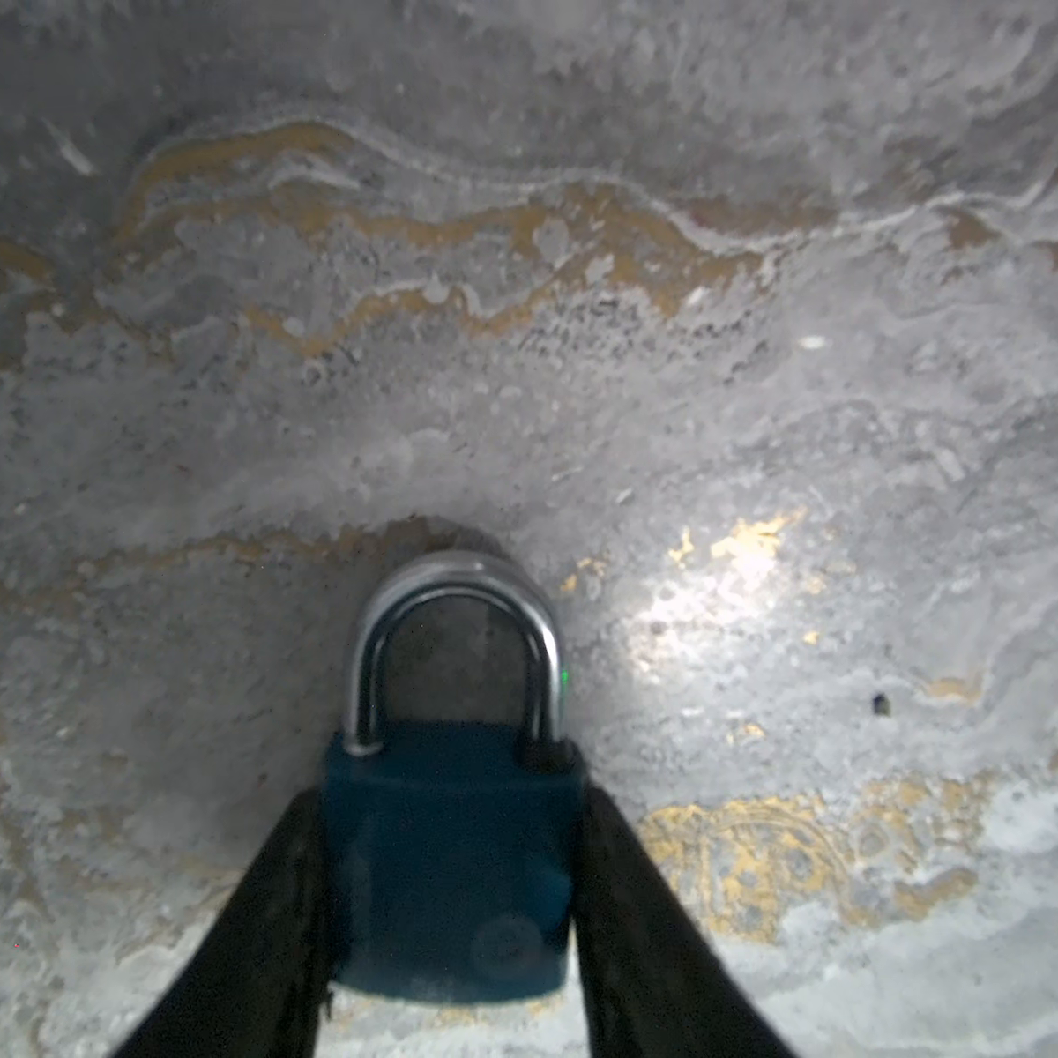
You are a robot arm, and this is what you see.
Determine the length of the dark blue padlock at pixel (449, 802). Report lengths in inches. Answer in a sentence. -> The estimated length of the dark blue padlock at pixel (449, 802) is 2.4 in.
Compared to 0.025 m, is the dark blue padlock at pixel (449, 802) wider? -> yep
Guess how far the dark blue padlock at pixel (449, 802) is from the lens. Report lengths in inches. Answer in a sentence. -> Relative to the camera, the dark blue padlock at pixel (449, 802) sits at a depth of 3.2 in.
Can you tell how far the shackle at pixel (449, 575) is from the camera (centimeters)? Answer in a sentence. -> In this image, the depth of the shackle at pixel (449, 575) is roughly 8.4 cm.
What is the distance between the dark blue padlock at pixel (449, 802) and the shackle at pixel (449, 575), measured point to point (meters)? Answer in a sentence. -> The dark blue padlock at pixel (449, 802) and the shackle at pixel (449, 575) sit about 0.029 m from each other.
